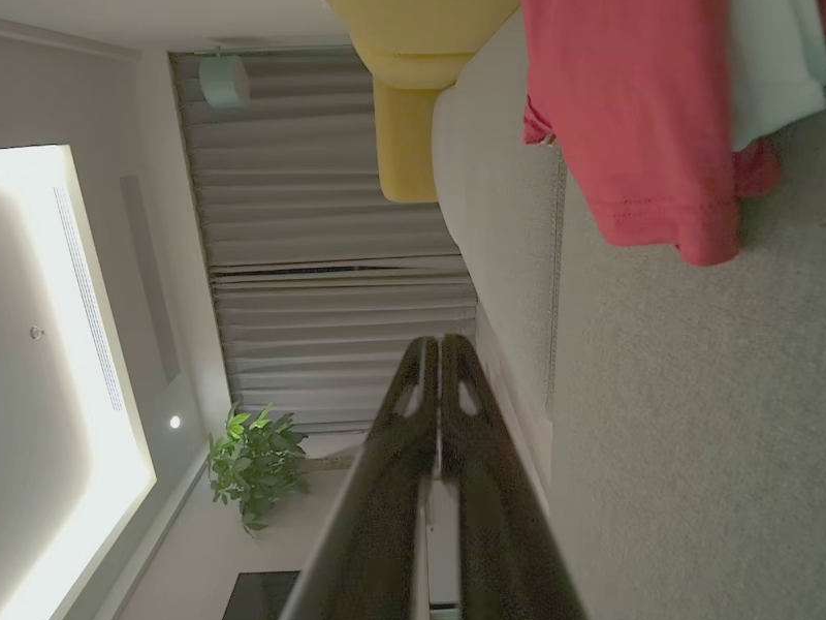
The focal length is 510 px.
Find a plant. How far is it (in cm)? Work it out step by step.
Pixel: (256, 454)
Opposite edges: (214, 496), (294, 431)
Apparent size = sqrt((294 - 214)^2 + (496 - 431)^2) = 103 px
Physical size ≈ 65.8 cm
Depth = focal length * physical size / apparent size = 510 * 65.8 / 103 = 325.8 cm
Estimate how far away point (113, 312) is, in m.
3.110
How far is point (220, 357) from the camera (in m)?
3.996
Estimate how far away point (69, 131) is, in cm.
273.1
